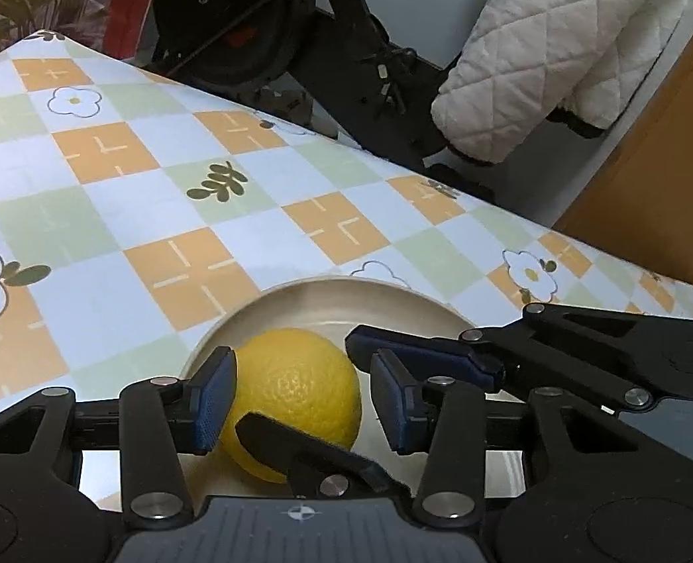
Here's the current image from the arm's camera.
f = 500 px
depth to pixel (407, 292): 26.3 cm
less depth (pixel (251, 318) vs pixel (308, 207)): Pixel (251, 318)
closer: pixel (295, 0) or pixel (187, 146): Pixel (187, 146)
